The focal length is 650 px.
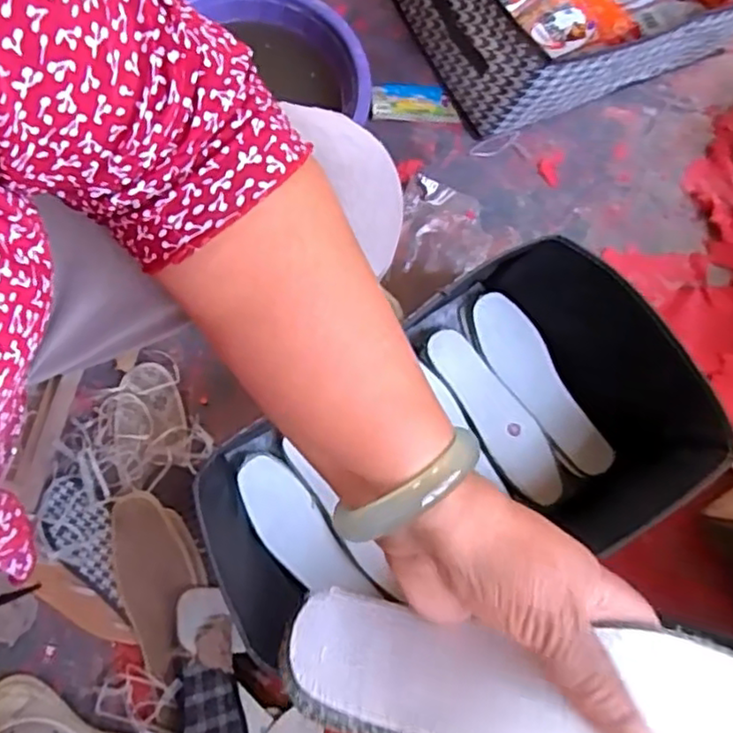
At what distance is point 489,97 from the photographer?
33.13 inches

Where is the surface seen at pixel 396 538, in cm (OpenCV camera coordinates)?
(1.0, 7.3, 30.9)

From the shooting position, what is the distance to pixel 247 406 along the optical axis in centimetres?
79.8

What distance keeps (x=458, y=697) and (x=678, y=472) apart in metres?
0.555

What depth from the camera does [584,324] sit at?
2.574 ft

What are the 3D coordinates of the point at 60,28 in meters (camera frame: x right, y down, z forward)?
(-0.102, -0.112, 0.191)

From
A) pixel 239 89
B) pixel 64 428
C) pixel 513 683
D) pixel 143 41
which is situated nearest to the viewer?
pixel 143 41

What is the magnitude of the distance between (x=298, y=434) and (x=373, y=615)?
9.9cm

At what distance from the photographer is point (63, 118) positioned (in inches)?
8.44

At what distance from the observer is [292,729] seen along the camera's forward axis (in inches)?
29.83

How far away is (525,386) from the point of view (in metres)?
0.842

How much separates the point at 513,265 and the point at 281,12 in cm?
44.5

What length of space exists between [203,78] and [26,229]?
10.1 centimetres

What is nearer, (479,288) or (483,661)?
(483,661)

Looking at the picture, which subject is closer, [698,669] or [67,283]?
[698,669]

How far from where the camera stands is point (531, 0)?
0.882 metres

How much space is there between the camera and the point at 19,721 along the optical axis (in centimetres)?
65.1

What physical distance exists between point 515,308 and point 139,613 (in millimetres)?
554

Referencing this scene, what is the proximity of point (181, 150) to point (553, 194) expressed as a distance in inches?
29.50

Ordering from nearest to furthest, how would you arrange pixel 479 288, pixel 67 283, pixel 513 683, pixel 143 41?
pixel 143 41
pixel 513 683
pixel 67 283
pixel 479 288

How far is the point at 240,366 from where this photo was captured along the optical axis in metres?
0.301

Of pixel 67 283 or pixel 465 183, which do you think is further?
pixel 465 183

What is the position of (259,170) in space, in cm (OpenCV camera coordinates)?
(-4.8, -8.7, 27.8)
